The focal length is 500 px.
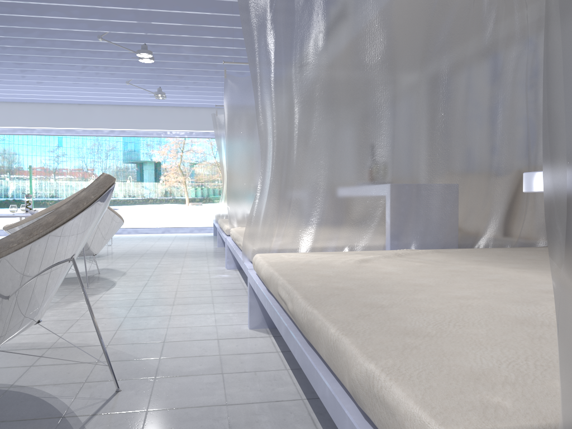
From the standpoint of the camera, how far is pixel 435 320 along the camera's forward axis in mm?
1067

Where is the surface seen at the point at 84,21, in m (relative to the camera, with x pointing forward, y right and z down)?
(5.22, -2.13, -2.03)

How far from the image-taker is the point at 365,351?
2.83 ft

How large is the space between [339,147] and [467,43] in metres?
0.94

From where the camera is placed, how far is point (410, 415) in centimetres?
63

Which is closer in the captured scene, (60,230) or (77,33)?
(60,230)

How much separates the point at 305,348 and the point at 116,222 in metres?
3.22

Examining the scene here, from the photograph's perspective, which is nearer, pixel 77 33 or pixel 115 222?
pixel 115 222

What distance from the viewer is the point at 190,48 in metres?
6.09

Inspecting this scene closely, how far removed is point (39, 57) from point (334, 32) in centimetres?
530

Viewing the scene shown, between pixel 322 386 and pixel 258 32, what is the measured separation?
205 centimetres

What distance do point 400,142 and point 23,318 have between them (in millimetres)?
1971

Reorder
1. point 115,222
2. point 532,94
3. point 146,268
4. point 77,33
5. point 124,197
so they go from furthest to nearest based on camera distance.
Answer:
point 124,197
point 77,33
point 146,268
point 115,222
point 532,94

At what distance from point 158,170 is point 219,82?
395 centimetres

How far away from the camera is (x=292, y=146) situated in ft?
8.61

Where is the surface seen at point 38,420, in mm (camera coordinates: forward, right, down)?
(1497, -747, 622)

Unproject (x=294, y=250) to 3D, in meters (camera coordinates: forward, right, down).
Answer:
(2.62, 0.05, 0.19)

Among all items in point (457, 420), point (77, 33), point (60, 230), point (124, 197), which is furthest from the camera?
point (124, 197)

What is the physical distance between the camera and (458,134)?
108 inches

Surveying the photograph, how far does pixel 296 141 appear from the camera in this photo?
2621 mm

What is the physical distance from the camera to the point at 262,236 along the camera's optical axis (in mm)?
2585

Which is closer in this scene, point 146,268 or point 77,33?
point 146,268

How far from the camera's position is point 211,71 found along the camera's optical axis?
7.17m
